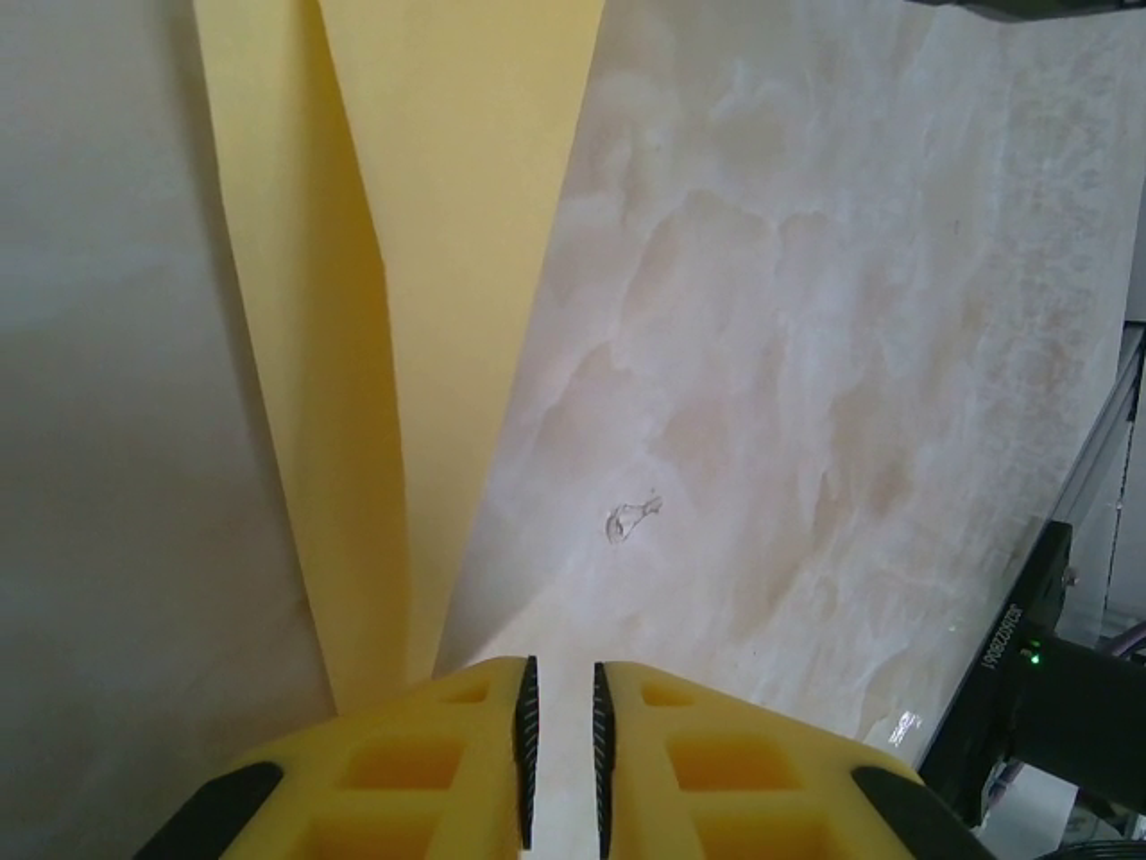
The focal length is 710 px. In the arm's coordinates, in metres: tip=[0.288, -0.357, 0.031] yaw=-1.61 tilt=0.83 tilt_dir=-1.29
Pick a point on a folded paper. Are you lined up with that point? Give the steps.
Folded paper: pixel (430, 269)
Going straight down, the gripper lands at: (497, 654)
Gap right in the image ≈ -0.012 m
Gap up in the image ≈ 0.055 m
Image right, in the arm's axes = (cos(yaw), sin(yaw)) = (cos(-1.61), sin(-1.61)) = (-0.039, -0.999)
Image up, in the arm's axes = (-sin(yaw), cos(yaw)) = (0.999, -0.039)
Move = gap right × image right + gap up × image up = -0.012 × (-0.039, -0.999) + 0.055 × (0.999, -0.039) = (0.055, 0.010) m
Target = tip + move = (0.288, -0.357) + (0.055, 0.010) = (0.343, -0.347) m
Length of the move = √(0.055² + 0.010²) = 0.056 m
Lined up (within 0.02 m)? 0.056 ≥ 0.02, so no
